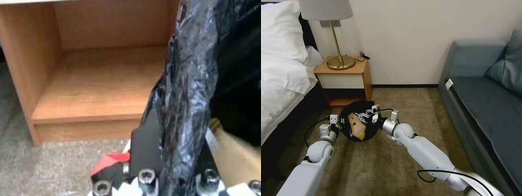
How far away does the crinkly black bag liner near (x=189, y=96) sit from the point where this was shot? 8.6 cm
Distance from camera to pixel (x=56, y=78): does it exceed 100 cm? no
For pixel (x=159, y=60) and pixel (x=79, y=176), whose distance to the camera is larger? pixel (x=159, y=60)
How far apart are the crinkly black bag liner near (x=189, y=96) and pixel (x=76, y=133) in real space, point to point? 53.4 cm
